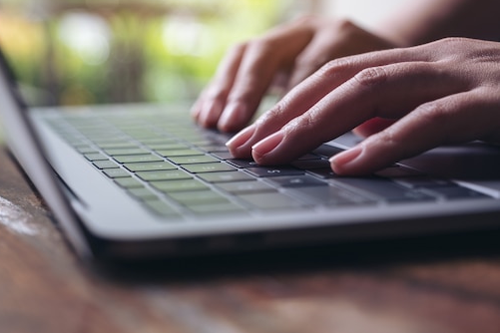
Query: Estimate depth: the laptop keyboard. I need it in m.
Result: 0.388 m, roughly.
